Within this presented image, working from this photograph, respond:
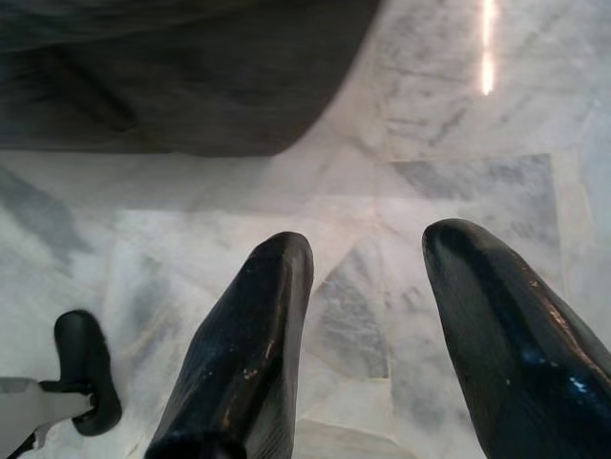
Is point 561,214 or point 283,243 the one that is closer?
point 283,243

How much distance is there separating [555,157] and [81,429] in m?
0.91

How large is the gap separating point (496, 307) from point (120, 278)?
0.66 m

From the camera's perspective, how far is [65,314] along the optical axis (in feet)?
2.02

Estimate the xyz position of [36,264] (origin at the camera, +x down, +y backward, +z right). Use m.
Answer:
(0.070, -0.617, -0.432)

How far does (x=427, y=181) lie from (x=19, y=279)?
0.69 meters

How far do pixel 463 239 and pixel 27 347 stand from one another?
748mm

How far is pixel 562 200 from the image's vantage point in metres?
0.68

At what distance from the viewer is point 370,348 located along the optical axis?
64.0 cm

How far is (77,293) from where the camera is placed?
616 millimetres

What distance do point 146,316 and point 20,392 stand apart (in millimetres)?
196

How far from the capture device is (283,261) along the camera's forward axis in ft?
0.25

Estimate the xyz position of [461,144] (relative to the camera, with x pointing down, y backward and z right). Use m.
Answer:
(-0.133, -0.671, 0.273)

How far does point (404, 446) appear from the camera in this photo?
629mm

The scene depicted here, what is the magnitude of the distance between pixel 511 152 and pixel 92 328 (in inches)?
30.22

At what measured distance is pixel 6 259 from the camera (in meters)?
0.61

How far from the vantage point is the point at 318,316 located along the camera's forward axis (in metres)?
0.64

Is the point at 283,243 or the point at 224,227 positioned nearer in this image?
the point at 283,243

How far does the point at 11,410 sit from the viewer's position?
1.429 feet

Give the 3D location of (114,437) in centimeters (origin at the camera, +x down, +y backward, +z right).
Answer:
(34.7, -61.3, -30.6)
